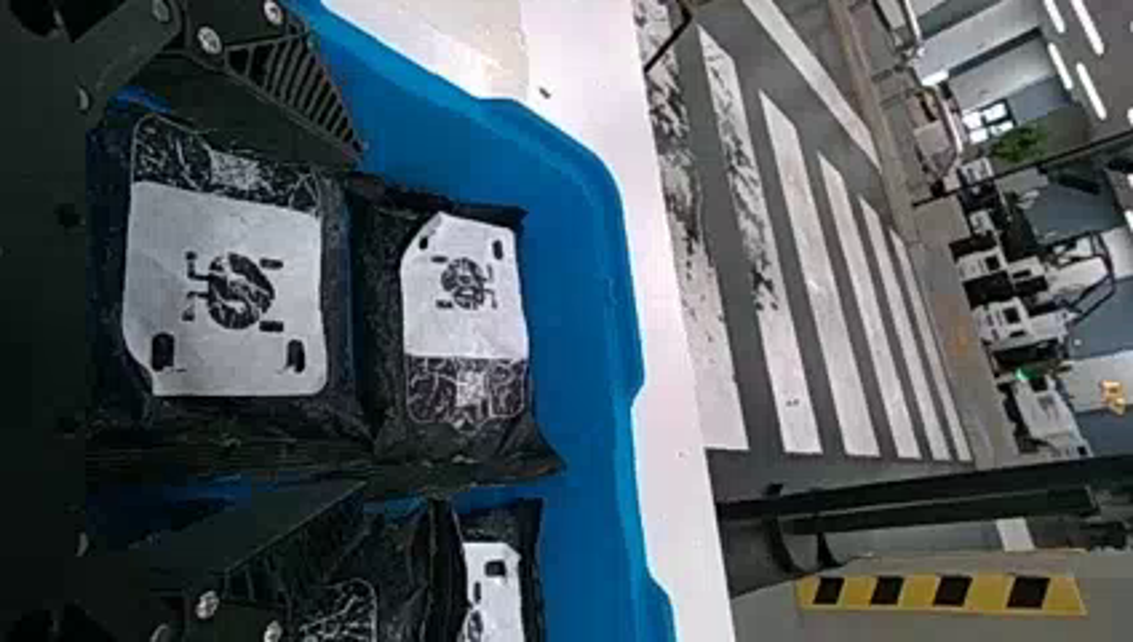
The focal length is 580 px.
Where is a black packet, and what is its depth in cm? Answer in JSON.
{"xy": [442, 391], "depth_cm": 23.0}
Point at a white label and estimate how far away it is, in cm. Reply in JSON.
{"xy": [223, 314], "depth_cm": 17.9}
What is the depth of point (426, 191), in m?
0.28
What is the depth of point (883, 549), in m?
2.78
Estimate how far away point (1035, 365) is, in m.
6.22
